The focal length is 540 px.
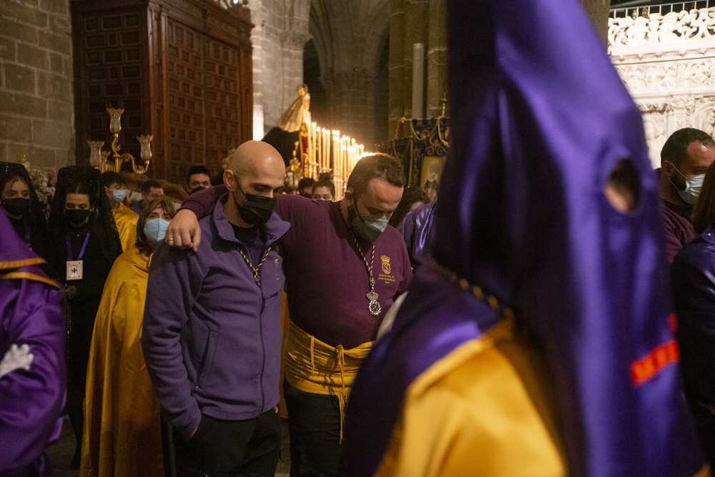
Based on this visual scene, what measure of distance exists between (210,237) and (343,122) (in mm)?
21427

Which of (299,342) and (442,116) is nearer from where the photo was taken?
(299,342)

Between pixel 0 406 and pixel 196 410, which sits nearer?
pixel 0 406

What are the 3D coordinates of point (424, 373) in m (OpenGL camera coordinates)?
(0.08, -0.16, -0.66)

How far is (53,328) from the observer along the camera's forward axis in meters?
1.78

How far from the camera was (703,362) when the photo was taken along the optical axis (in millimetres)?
1893

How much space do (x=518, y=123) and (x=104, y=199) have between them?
14.6 ft

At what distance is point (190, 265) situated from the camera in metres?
2.32

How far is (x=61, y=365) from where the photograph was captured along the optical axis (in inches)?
70.6

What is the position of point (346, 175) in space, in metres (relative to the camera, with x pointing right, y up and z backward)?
(-0.20, 1.14, -9.83)

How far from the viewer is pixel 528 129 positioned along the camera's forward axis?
0.65 m

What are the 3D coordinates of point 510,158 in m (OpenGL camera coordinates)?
(0.19, 0.10, -0.66)

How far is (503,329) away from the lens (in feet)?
2.29

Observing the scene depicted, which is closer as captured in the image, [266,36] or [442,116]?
[442,116]

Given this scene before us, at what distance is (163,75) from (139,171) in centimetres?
262

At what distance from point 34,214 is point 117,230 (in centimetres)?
63

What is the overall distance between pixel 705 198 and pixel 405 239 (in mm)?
2789

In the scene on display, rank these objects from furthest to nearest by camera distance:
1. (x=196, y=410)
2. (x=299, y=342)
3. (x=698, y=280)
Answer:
(x=299, y=342), (x=196, y=410), (x=698, y=280)

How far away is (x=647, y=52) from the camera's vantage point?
33.7 ft

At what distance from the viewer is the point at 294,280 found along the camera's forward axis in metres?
2.82

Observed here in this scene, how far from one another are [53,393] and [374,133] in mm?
22963

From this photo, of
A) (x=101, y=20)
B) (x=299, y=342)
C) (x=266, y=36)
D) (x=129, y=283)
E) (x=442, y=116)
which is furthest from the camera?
(x=266, y=36)

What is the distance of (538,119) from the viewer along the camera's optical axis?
0.64 meters
